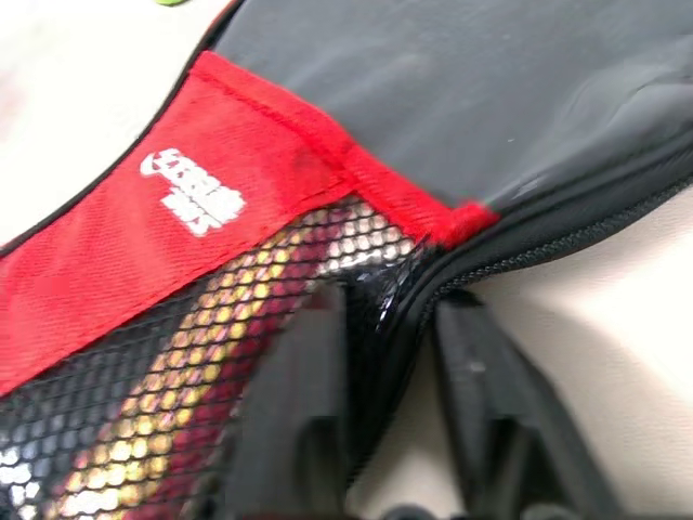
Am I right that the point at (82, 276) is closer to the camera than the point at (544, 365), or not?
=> No
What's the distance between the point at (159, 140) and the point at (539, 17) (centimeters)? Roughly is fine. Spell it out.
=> Twelve centimetres
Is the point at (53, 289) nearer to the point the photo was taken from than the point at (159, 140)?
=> Yes
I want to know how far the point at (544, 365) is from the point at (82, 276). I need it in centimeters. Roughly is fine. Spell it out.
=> Twelve centimetres
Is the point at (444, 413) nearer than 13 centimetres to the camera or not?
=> Yes
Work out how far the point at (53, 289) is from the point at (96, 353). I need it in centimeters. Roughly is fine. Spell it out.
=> Three centimetres
